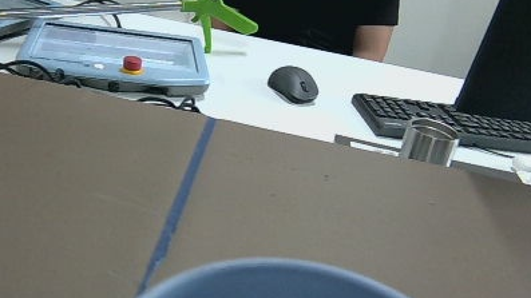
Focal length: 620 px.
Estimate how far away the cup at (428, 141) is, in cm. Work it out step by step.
True size ≈ 5.5 cm
Edges: (405, 135), (455, 148)
Apparent size = √((455 − 405)² + (148 − 135)²) = 52 px
Distance = focal length × true size / apparent size = 620 × 5.5 / 52 = 65.6 cm
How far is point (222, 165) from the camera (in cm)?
57.8
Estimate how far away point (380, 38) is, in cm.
148.0
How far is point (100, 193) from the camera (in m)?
0.500
